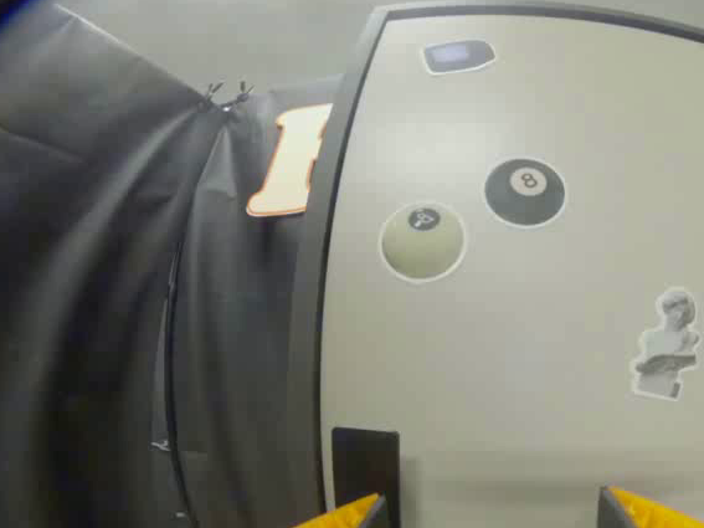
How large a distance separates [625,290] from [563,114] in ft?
0.38

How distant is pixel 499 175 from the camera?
7.18 inches

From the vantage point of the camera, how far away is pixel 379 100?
0.22 m

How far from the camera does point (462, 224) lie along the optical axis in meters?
0.18

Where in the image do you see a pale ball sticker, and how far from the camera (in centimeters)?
(424, 241), 18.1 centimeters

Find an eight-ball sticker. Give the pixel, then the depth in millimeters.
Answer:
(525, 193), 176 millimeters

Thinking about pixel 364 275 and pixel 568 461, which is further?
pixel 364 275

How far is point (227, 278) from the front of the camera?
2.176 feet

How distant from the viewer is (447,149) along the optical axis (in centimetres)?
19.5

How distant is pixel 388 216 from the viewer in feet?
0.62

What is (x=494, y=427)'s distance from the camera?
0.474ft

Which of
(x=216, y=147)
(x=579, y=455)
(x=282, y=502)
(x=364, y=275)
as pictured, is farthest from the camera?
(x=216, y=147)

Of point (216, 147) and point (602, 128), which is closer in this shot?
point (602, 128)

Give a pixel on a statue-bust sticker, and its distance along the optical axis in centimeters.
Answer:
[668, 344], 13.3 centimeters

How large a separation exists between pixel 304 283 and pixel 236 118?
2.413 feet

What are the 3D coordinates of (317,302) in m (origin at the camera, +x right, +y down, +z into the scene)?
(-0.016, 0.019, 0.184)

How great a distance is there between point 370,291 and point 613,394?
0.12 m

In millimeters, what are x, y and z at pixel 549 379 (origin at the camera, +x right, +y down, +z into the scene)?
(79, 54, 145)

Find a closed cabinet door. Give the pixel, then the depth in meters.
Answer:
(585,372), 0.141 meters

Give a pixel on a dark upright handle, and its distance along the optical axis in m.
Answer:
[369, 464], 0.152 m

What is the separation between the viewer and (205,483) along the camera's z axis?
57.9 cm

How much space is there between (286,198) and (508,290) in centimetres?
52.9
